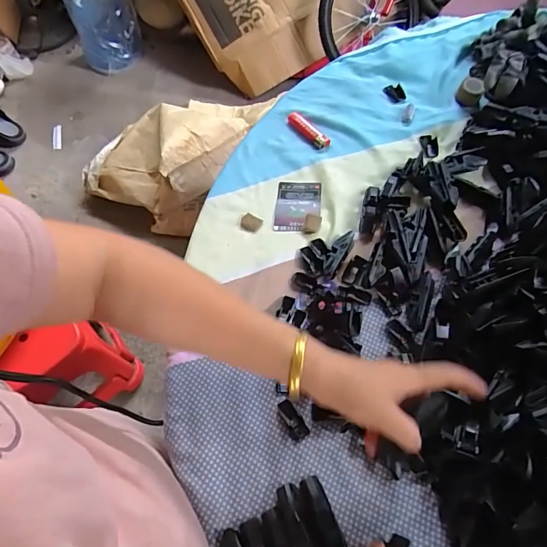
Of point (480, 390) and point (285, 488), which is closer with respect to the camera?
point (480, 390)

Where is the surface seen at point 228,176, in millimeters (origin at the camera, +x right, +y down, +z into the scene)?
(-68, -146, 637)

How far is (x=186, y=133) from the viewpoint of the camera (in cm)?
136.7

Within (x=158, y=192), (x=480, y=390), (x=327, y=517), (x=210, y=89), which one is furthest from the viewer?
(x=210, y=89)

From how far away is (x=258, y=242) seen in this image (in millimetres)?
560

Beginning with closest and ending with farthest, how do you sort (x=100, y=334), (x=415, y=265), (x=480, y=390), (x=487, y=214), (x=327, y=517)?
(x=480, y=390), (x=327, y=517), (x=415, y=265), (x=487, y=214), (x=100, y=334)

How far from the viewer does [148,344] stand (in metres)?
1.343

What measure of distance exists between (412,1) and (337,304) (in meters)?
2.089

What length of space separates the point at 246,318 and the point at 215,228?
0.268 m

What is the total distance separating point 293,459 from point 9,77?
2.523 m

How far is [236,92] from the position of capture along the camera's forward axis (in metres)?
2.084

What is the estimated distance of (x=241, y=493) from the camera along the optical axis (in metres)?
0.421

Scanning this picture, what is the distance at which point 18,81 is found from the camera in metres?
2.207

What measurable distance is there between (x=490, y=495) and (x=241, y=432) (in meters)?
0.245

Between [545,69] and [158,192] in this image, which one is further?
[158,192]

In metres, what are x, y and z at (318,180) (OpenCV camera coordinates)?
(0.064, -0.135, 0.610)

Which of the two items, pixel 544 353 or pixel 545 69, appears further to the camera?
pixel 545 69

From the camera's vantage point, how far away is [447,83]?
71.8cm

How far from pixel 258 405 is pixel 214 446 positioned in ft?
0.202

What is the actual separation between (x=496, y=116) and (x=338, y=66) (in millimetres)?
284

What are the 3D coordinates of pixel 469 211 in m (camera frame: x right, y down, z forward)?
(0.268, -0.085, 0.578)

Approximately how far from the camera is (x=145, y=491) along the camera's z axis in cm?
32.6

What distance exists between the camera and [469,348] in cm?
46.3
